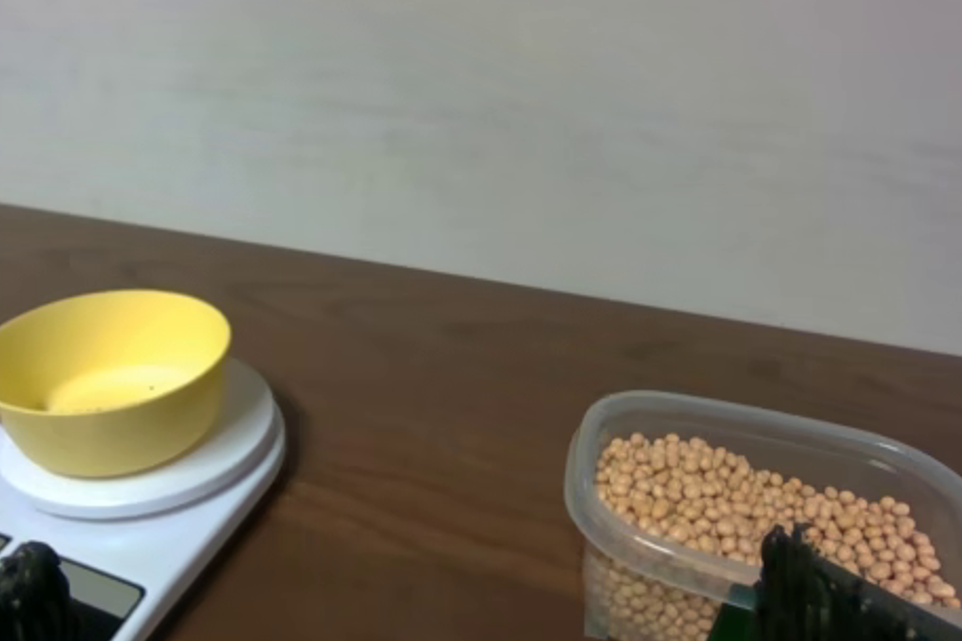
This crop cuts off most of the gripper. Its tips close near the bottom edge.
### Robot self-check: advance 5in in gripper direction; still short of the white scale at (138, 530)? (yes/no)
Yes.

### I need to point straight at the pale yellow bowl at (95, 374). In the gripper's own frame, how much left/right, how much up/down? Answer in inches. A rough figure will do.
Left 7in / down 3in.

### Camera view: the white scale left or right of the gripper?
Left.

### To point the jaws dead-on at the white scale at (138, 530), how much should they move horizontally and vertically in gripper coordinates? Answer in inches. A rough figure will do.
Left 5in / down 5in.

